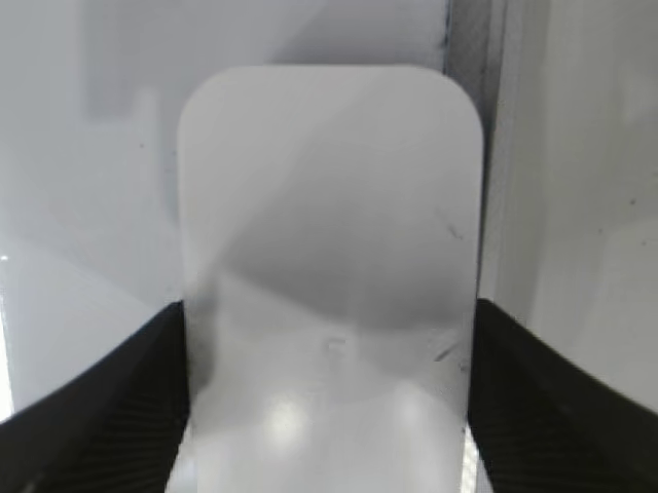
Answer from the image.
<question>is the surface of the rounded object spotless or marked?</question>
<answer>marked, a few small dark scuffs</answer>
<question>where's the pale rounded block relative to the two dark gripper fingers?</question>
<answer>between them</answer>
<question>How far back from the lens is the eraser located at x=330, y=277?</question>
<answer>10.3 cm</answer>
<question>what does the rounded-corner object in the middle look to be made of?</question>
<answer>It looks like smooth, slightly shiny plastic.</answer>
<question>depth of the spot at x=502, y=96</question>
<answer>12.8 cm</answer>
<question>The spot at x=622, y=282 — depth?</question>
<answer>14.2 cm</answer>
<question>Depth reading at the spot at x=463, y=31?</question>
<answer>12.2 cm</answer>
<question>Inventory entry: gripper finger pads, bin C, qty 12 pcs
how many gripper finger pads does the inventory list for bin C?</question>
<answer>The inventory lists 12 pcs in bin C.</answer>
